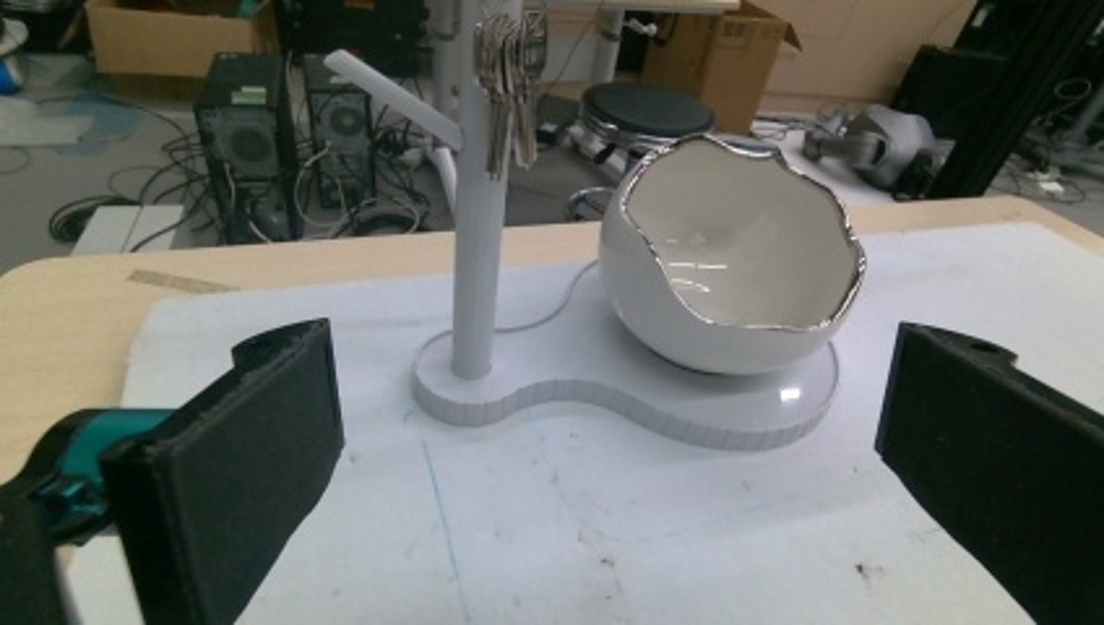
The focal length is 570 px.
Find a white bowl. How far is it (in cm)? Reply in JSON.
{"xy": [732, 259], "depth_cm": 35.3}
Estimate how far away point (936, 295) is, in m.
0.441
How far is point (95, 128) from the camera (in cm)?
182.1
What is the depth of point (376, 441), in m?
0.265
